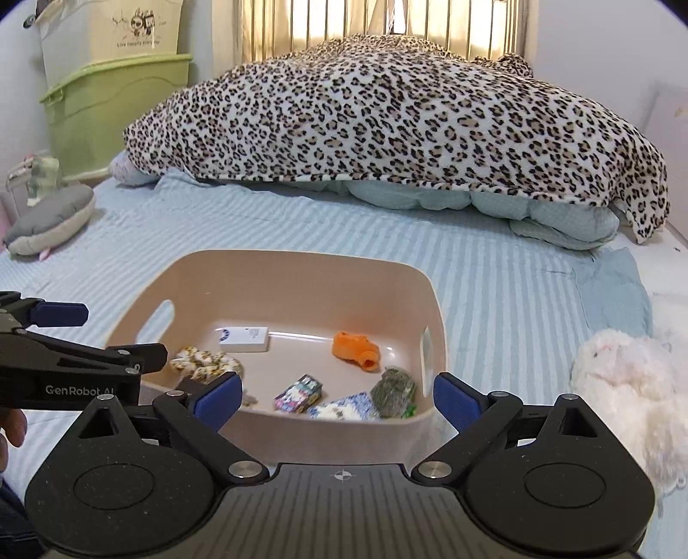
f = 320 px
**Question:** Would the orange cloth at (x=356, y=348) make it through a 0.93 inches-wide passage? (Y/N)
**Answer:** N

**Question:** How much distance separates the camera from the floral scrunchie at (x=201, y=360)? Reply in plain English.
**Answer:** The floral scrunchie at (x=201, y=360) appears at a camera distance of 34.6 centimeters.

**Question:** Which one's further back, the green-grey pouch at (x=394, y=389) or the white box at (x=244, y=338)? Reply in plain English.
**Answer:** Between the green-grey pouch at (x=394, y=389) and the white box at (x=244, y=338), the one lying at greater depth is the white box.

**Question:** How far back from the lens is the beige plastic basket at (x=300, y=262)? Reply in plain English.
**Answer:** The distance between the lens and the beige plastic basket at (x=300, y=262) is 36.1 centimeters.

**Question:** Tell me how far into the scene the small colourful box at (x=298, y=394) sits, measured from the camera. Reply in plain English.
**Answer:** Looking through the camera, the small colourful box at (x=298, y=394) is about 31.7 centimeters away.

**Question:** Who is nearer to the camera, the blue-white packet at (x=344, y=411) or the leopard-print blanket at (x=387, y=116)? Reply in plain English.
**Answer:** In this photo, of the blue-white packet at (x=344, y=411) and the leopard-print blanket at (x=387, y=116), the one closer to the camera is the blue-white packet.

